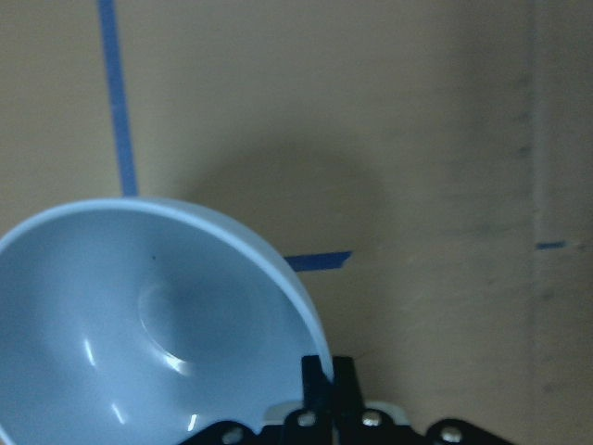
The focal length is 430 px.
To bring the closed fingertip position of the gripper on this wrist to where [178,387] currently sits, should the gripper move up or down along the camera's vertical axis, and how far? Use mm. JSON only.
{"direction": "down", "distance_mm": 20}

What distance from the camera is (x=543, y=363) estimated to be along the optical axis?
0.250 meters

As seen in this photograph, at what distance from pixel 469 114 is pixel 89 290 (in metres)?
0.207

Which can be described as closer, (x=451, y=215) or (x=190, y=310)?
(x=190, y=310)

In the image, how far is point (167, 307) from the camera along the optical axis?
203 millimetres

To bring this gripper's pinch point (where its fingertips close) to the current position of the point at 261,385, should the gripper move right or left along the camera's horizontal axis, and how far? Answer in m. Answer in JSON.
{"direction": "left", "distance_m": 0.029}

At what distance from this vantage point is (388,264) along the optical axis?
0.246 metres

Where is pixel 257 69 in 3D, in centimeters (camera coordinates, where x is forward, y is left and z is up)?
(23.3, 2.3, 8.4)

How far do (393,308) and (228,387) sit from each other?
0.104 metres

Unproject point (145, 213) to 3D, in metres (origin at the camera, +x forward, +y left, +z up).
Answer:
(0.174, 0.062, 0.004)

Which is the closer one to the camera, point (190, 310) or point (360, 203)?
point (190, 310)

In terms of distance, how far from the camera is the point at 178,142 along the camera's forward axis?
0.241 m

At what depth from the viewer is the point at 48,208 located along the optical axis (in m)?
0.252

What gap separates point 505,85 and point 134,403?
0.243 meters

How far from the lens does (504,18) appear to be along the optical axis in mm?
221

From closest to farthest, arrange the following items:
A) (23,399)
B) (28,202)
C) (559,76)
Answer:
(23,399), (559,76), (28,202)

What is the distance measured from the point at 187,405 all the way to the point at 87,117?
6.50 inches

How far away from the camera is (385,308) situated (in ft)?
0.820

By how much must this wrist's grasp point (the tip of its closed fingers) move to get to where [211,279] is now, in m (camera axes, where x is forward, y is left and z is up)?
(0.038, 0.053, 0.032)

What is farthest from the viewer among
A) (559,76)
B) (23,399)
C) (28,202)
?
(28,202)

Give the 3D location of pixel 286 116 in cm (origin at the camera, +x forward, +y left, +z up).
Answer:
(23.6, 0.7, 5.9)

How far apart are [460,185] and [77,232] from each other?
190 mm

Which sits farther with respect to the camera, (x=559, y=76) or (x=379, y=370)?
(x=379, y=370)

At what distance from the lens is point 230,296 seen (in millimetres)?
200

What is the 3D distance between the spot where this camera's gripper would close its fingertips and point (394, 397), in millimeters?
117

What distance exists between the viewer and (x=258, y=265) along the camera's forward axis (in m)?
0.185

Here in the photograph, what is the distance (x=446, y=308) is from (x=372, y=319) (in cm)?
4.3
